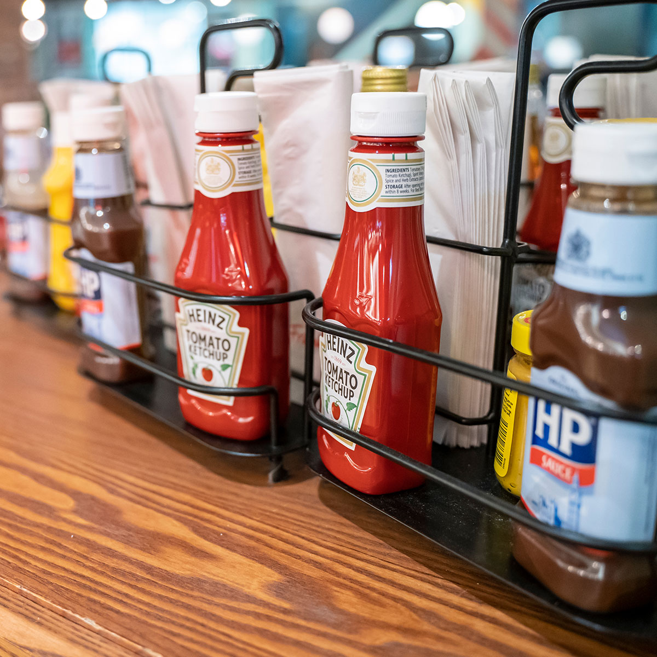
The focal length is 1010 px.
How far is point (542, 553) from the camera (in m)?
0.46
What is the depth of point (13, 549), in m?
0.53
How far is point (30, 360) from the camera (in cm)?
77.5
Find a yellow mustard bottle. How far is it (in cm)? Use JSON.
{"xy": [61, 210], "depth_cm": 79.4}
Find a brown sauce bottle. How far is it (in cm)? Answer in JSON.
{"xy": [108, 243], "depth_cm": 64.7}
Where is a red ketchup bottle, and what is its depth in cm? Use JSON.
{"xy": [380, 299], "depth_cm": 50.7}
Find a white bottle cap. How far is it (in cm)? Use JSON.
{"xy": [388, 114], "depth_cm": 48.4}
